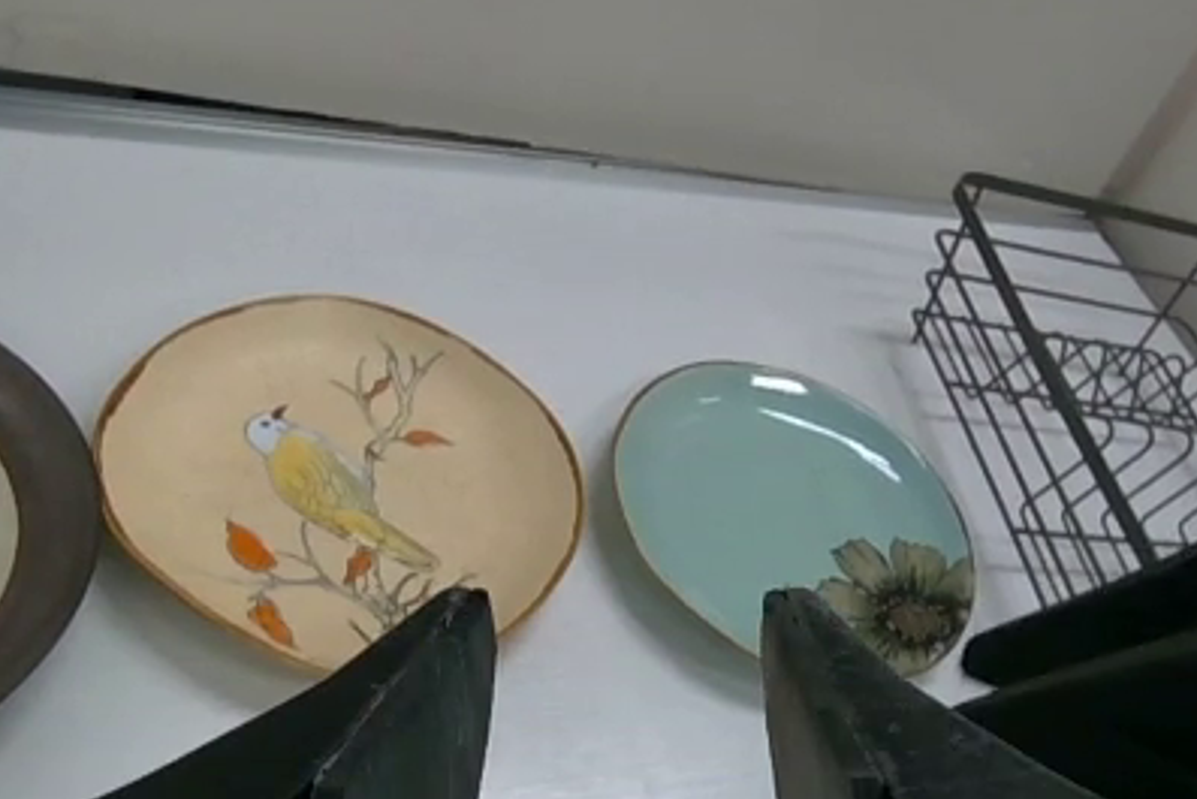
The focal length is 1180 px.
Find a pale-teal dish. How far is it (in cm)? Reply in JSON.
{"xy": [758, 477], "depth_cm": 60.5}
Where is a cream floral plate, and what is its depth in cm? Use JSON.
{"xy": [315, 462], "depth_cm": 50.1}
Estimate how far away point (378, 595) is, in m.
0.473
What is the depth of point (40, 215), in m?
0.538
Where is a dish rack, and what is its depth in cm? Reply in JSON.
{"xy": [1086, 327], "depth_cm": 85.2}
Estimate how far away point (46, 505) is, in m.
0.428
